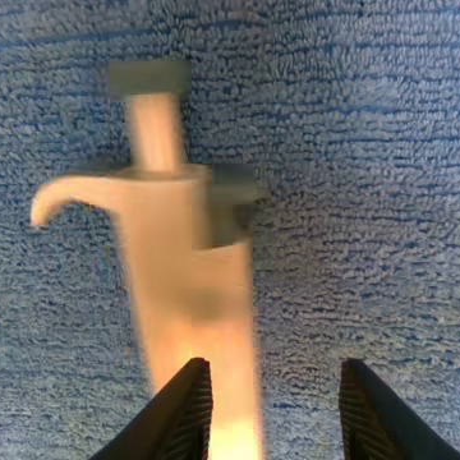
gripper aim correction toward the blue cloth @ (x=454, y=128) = 4.6 centimetres to the right; 5.1 centimetres up
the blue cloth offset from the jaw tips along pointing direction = 4.0 centimetres
